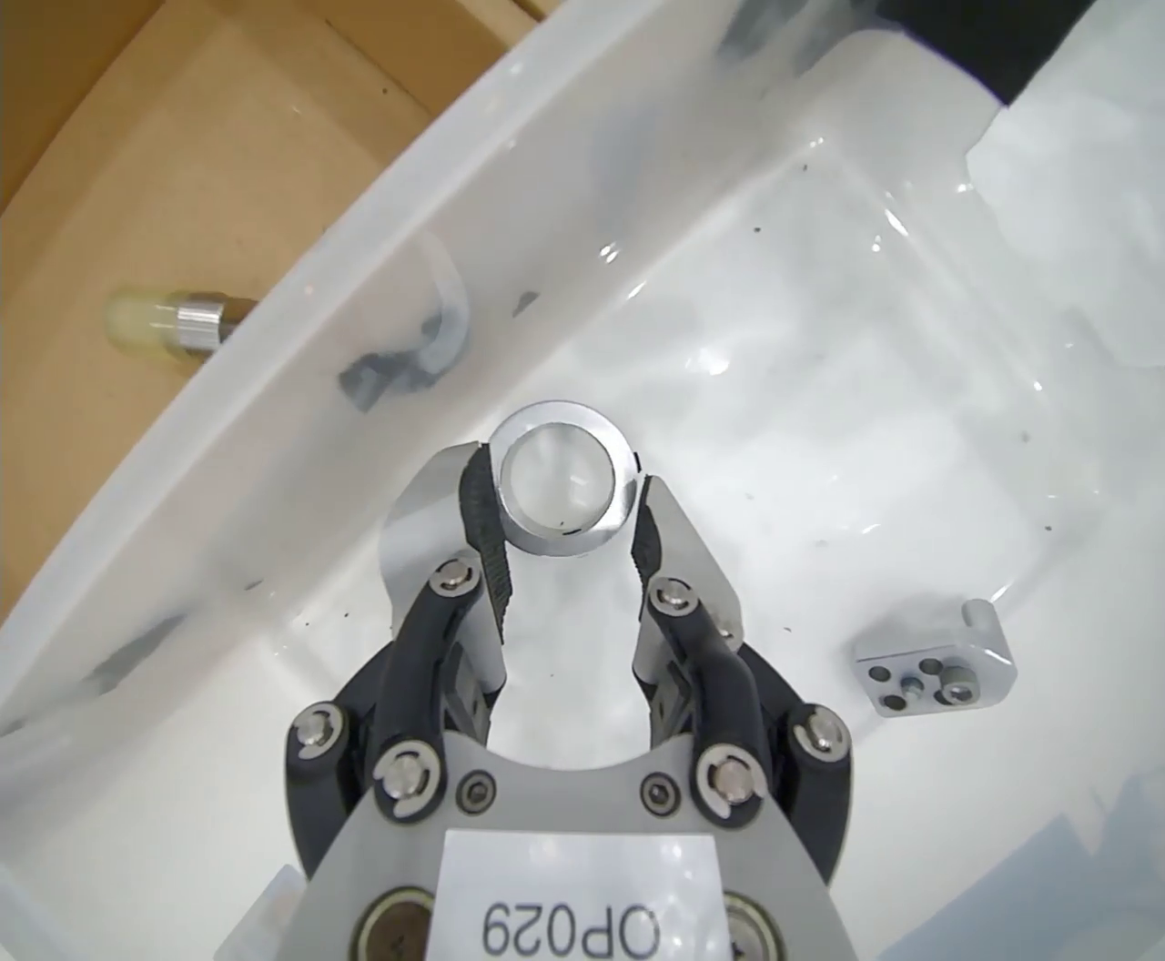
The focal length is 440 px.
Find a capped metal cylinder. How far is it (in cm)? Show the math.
Location: (174, 319)
Endpoints: (179, 356), (181, 291)
Size in pixels = √((181 − 179)² + (356 − 291)²) = 65 px
Physical size ≈ 2.4 cm
Depth = focal length × physical size / size in pixels = 440 × 2.4 / 65 = 16.2 cm
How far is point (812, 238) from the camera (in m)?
0.14
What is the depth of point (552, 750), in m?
0.16
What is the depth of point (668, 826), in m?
0.06
